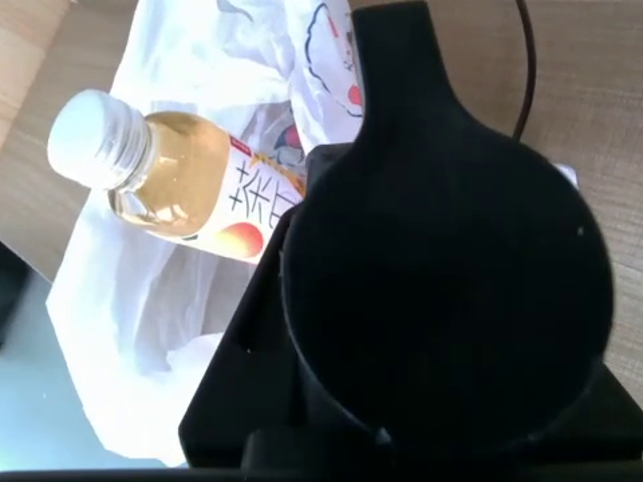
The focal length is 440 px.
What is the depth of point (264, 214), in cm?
24.2
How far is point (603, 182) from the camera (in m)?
0.251
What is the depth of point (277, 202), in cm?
24.9
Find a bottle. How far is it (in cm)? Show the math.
Pixel: (169, 181)
Opposite edges: (143, 228), (199, 117)
Size in the image = √((199 − 143)² + (228 − 117)²) = 124 px
Real size ≈ 6.2 cm
Distance = focal length × real size / size in the image = 440 × 6.2 / 124 = 22.0 cm
